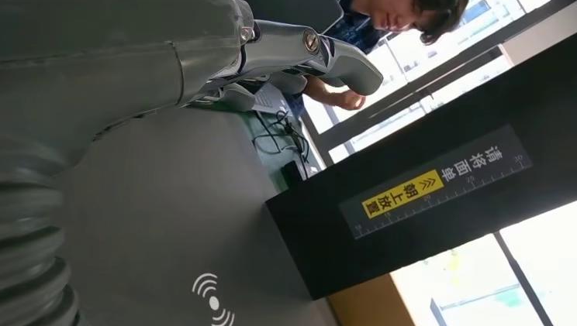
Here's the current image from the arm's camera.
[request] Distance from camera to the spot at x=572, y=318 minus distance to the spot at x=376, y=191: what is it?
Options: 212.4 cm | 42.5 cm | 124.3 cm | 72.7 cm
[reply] 212.4 cm
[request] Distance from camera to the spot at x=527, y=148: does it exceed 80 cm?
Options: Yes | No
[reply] No
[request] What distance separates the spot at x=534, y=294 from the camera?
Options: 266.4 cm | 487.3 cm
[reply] 266.4 cm
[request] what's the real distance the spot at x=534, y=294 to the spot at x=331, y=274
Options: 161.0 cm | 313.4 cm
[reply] 313.4 cm
